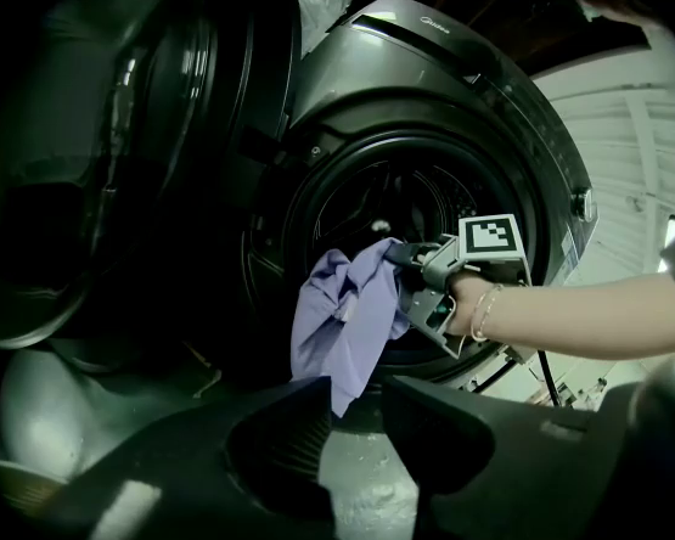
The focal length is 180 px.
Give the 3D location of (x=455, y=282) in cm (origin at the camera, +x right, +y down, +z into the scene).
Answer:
(12.8, 1.2, 17.5)

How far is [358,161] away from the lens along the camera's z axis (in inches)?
8.30

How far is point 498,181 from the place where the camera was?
0.188 meters

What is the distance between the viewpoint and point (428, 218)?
2.071 ft

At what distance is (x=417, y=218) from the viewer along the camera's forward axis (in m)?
0.636

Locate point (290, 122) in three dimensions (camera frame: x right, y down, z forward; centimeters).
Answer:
(-5.2, -15.7, 16.8)

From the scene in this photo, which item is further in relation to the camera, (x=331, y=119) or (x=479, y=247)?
(x=331, y=119)

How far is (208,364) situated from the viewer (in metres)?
0.387

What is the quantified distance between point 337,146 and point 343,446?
0.671 meters

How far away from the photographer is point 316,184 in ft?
0.748

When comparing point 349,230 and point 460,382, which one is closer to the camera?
point 460,382

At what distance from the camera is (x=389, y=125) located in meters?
0.188

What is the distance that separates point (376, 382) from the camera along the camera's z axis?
324 millimetres

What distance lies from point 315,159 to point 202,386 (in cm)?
53.4

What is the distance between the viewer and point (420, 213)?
0.630 m

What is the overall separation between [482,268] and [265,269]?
0.287 meters

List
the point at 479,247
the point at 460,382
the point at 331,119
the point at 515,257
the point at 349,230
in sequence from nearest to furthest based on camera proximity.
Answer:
1. the point at 515,257
2. the point at 479,247
3. the point at 331,119
4. the point at 460,382
5. the point at 349,230

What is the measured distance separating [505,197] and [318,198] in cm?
26.3

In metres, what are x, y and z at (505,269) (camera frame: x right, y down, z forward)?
(0.175, -0.005, 0.148)

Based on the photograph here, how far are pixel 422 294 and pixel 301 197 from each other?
0.646 ft

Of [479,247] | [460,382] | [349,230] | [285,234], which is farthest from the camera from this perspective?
[349,230]

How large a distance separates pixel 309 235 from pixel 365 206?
0.434 m
